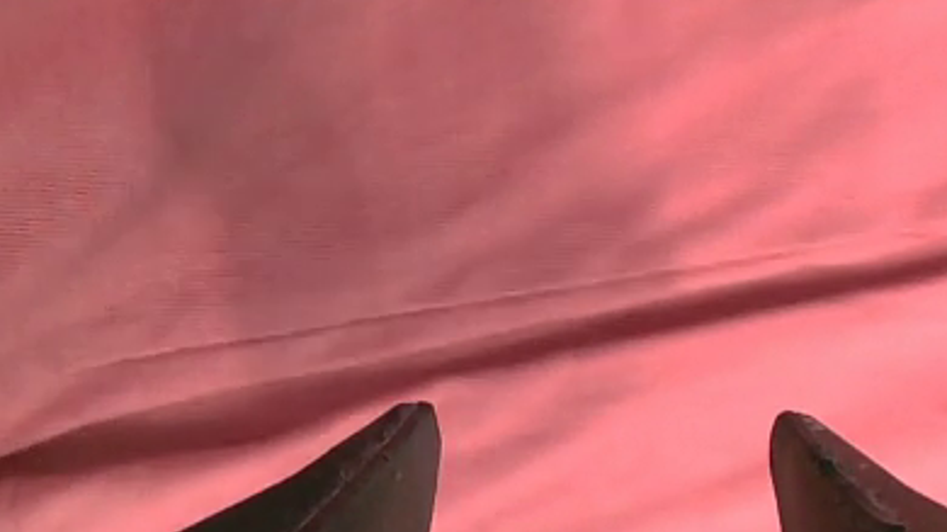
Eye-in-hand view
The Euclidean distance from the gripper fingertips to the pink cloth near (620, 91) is 2.4 inches.
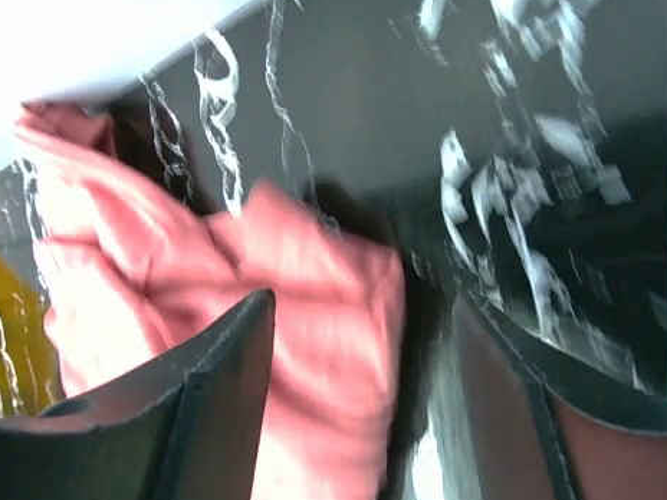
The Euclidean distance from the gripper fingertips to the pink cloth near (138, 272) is 5.5 inches.
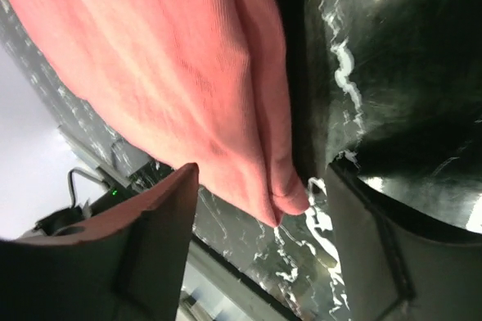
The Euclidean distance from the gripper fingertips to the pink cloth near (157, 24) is 3.1 inches.
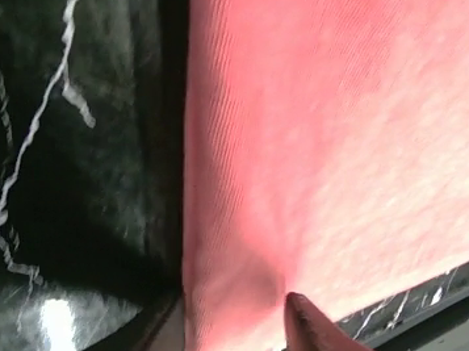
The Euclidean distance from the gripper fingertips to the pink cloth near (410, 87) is 3.1 inches.
